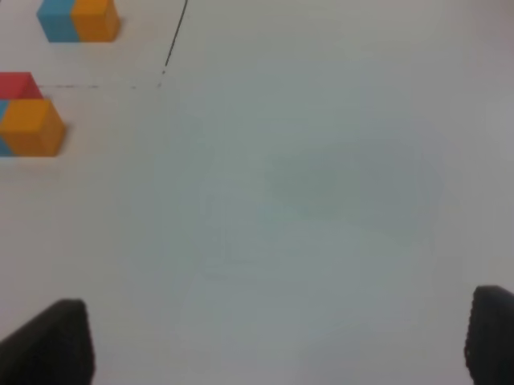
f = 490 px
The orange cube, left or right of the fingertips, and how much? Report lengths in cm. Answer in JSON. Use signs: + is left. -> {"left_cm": 19.6}
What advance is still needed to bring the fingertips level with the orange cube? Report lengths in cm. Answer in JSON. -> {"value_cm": 34.2}
